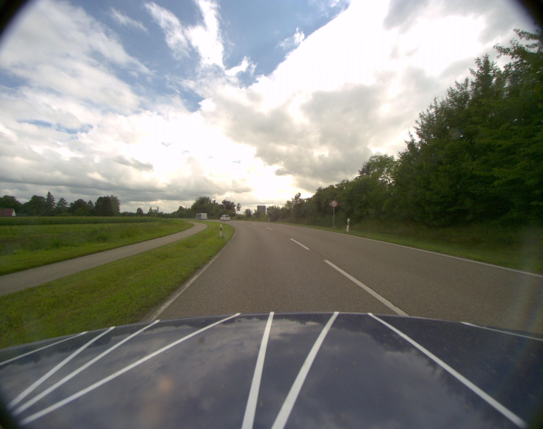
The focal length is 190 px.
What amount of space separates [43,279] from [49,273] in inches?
38.4

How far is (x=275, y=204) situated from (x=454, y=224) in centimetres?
3546

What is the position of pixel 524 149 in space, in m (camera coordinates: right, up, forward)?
(9.35, 2.49, 7.06)

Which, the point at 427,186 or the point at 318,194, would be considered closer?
the point at 427,186

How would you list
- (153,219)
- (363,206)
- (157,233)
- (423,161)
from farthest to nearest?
(153,219), (157,233), (363,206), (423,161)

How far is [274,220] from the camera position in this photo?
42.9 metres

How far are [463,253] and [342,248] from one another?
4.42 m

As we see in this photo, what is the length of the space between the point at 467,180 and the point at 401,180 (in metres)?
4.89

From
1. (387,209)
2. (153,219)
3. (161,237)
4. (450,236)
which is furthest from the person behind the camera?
(153,219)

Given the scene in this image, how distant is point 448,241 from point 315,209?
17294mm

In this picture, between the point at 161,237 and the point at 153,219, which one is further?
the point at 153,219

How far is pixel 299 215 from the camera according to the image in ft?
103

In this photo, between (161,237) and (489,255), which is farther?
(161,237)

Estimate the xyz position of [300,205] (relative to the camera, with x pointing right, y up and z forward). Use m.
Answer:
(4.90, 1.95, 33.37)

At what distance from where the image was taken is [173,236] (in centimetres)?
1791

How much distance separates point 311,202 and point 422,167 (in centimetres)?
1886

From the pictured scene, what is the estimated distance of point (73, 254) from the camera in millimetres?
9319

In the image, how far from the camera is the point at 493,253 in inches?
293

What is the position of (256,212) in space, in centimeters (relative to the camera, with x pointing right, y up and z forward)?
(-468, 128, 5566)

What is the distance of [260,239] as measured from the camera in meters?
13.2

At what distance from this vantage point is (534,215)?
781cm

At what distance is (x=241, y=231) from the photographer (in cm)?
1972

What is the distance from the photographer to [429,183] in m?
10.7
